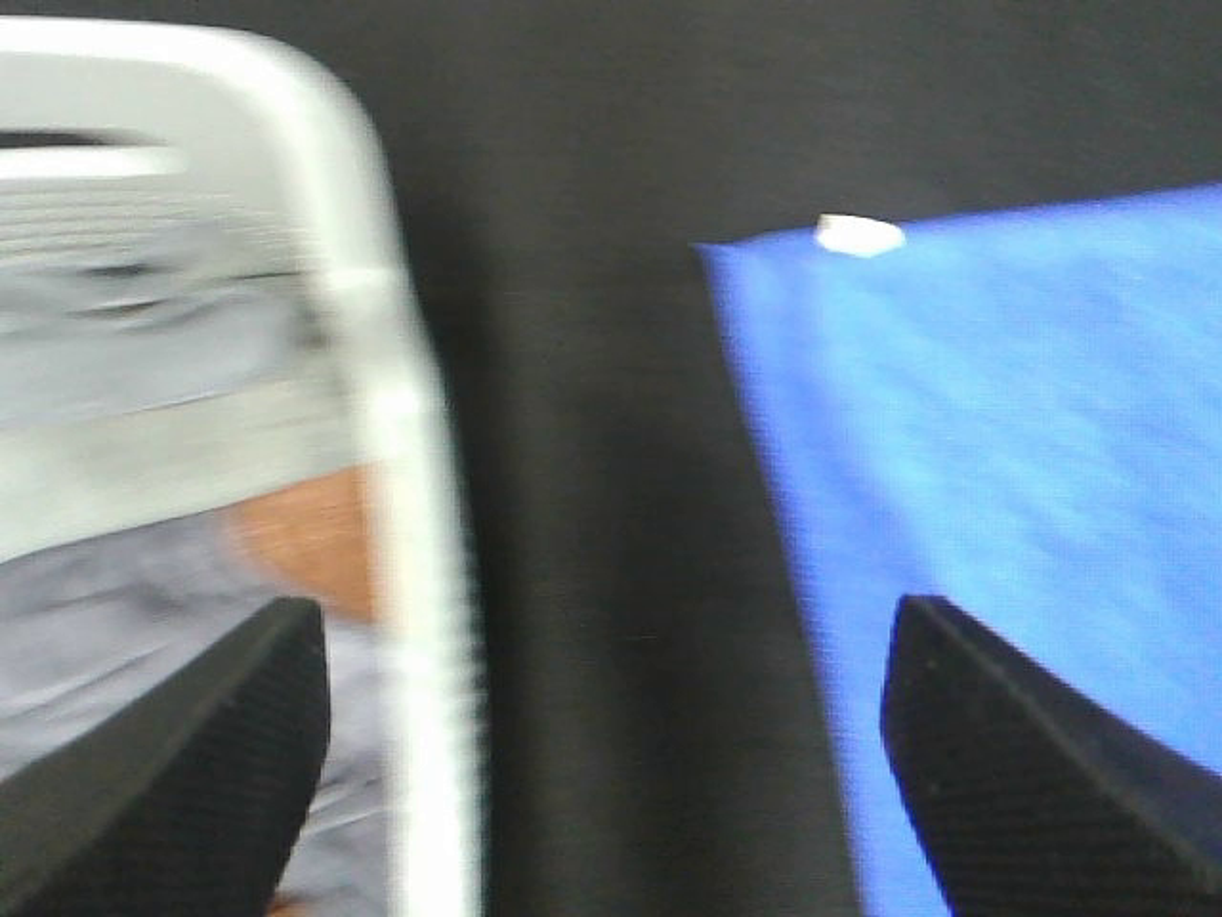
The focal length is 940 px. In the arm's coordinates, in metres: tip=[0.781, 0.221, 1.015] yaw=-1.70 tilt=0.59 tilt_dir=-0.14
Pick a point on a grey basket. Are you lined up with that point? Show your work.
Grey basket: pixel (401, 440)
Spot straight below the gripper: (585, 643)
Error right in the picture ≈ -0.056 m
Error up in the picture ≈ 0.058 m
Picture right, in the arm's axes = (cos(yaw), sin(yaw)) = (cos(-1.70), sin(-1.70)) = (-0.129, -0.992)
Picture up, in the arm's axes = (-sin(yaw), cos(yaw)) = (0.992, -0.129)
Move = error right × picture right + error up × picture up = -0.056 × (-0.129, -0.992) + 0.058 × (0.992, -0.129) = (0.065, 0.048) m
Goal = tip + move = (0.781, 0.221) + (0.065, 0.048) = (0.846, 0.269) m
Length of the move = √(0.065² + 0.048²) = 0.081 m
Lined up (within 0.02 m)? 0.081 ≥ 0.02, so no
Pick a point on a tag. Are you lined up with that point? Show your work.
Tag: pixel (860, 235)
Spot straight below the gripper: (585, 643)
Error right in the picture ≈ 0.125 m
Error up in the picture ≈ 0.188 m
Picture right, in the arm's axes = (cos(yaw), sin(yaw)) = (cos(-1.70), sin(-1.70)) = (-0.129, -0.992)
Picture up, in the arm's axes = (-sin(yaw), cos(yaw)) = (0.992, -0.129)
Move = error right × picture right + error up × picture up = 0.125 × (-0.129, -0.992) + 0.188 × (0.992, -0.129) = (0.170, -0.148) m
Goal = tip + move = (0.781, 0.221) + (0.170, -0.148) = (0.951, 0.073) m
Length of the move = √(0.170² + (-0.148)²) = 0.225 m
Lined up (within 0.02 m)? 0.225 ≥ 0.02, so no
